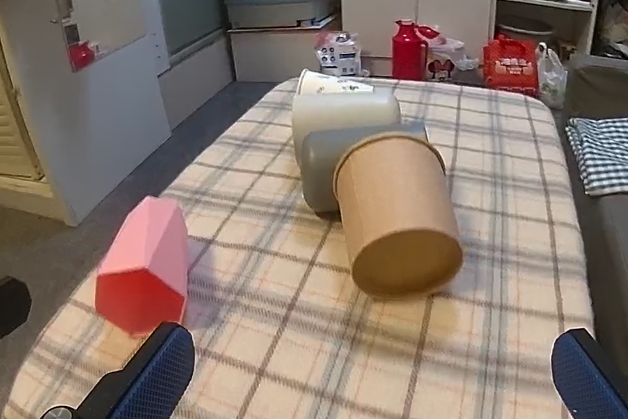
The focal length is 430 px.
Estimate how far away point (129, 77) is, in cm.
131.7
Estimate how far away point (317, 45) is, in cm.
186.6
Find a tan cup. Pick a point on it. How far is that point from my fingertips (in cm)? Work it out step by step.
Where the fingertips would meet: at (379, 322), depth ≈ 12.9 cm
Tan cup: at (388, 183), depth ≈ 27.4 cm
Forward = object depth - fingertip depth = 27.4 - 12.9 = 14.5 cm
Right of the fingertips ≈ 0.7 cm
Down from the fingertips ≈ -4.9 cm
Distance = √(forward² + right² + down²) = √(14.5² + 0.7² + (-4.9)²) = 15.3 cm
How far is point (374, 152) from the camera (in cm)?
29.5
